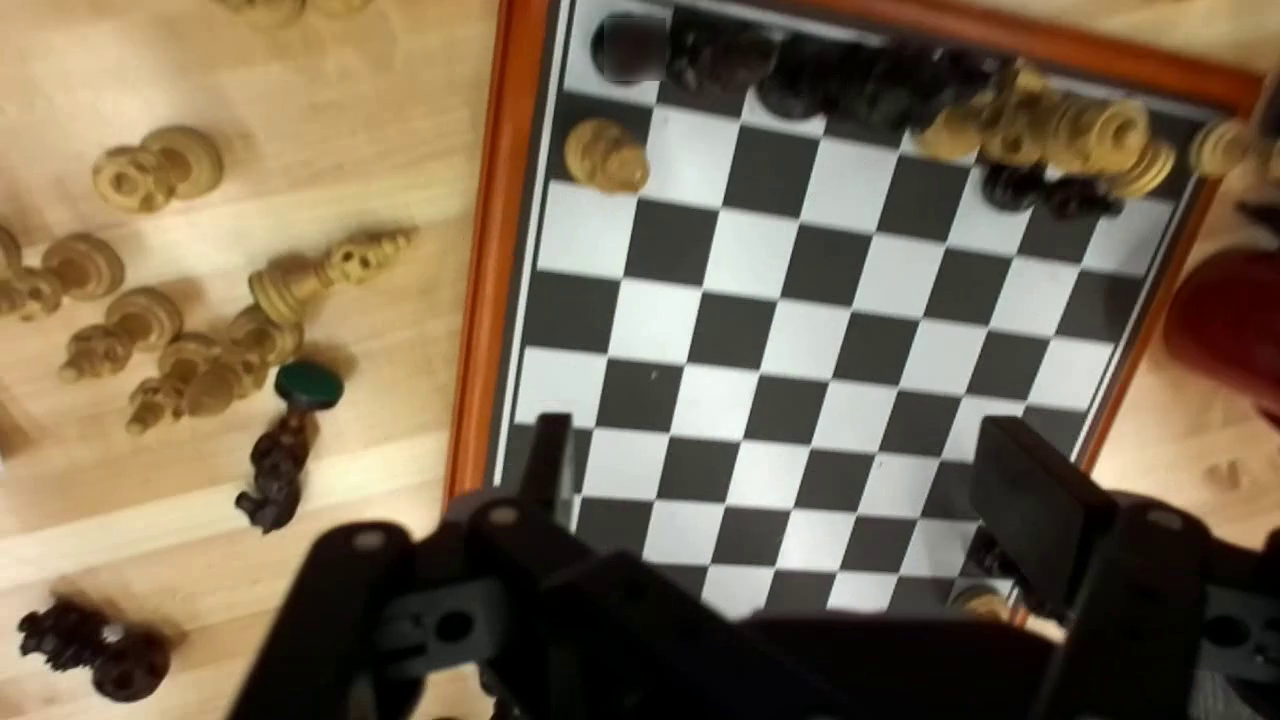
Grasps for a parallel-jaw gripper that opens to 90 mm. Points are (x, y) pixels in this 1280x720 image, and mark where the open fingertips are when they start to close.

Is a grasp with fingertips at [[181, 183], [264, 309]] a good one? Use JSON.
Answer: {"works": false, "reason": "finger_hits_object"}

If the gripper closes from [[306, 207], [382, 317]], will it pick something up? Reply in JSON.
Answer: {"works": true}

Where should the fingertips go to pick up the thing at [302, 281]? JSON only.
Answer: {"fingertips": [[318, 221], [358, 306]]}

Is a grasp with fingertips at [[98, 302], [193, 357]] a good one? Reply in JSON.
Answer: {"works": false, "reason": "slips"}

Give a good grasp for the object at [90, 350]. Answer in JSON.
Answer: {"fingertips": [[33, 286], [182, 393]]}

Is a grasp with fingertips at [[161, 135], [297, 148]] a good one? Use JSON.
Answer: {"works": false, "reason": "finger_hits_object"}

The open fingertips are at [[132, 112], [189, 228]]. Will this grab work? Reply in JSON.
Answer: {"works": true}

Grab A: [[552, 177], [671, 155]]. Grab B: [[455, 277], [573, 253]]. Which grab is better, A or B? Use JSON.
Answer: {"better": "A", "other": "misses"}

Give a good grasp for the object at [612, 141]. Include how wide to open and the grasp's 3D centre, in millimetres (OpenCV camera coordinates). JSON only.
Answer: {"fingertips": [[574, 207], [633, 104]], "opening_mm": 43, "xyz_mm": [-14, -76, 273]}

